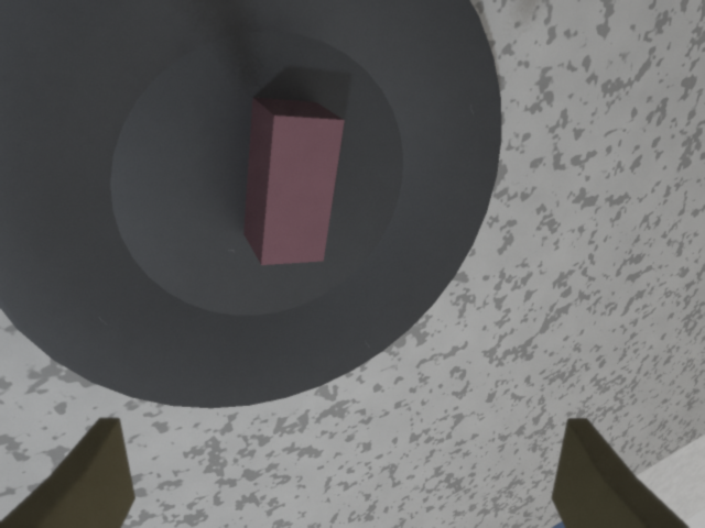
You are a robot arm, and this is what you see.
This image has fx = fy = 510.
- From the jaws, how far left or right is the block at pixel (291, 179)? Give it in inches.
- Left 1.0 in
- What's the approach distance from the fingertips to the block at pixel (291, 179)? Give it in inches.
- 5.4 in
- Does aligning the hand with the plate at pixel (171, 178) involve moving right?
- No
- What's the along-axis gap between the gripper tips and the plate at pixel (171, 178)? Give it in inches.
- 5.9 in
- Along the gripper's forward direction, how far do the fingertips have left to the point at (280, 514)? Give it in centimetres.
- 21.5 cm
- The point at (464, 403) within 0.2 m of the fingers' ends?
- No
